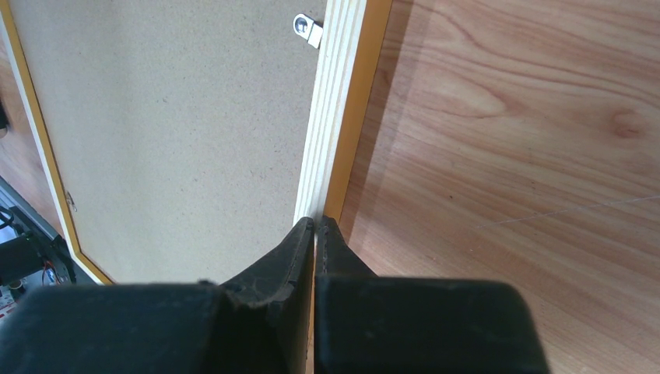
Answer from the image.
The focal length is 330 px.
(1) distance camera the backing board located at (179, 132)
Reply in plain English.
Solution: The distance between the lens and the backing board located at (179, 132) is 21.6 cm.
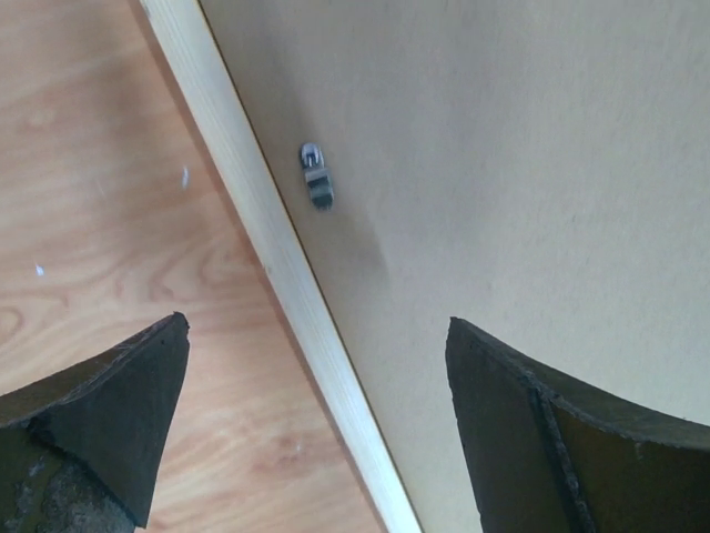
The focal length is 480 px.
(2) distance camera the board located at (563, 167)
Reply in plain English.
Solution: The distance between the lens and the board located at (563, 167) is 18.1 cm.
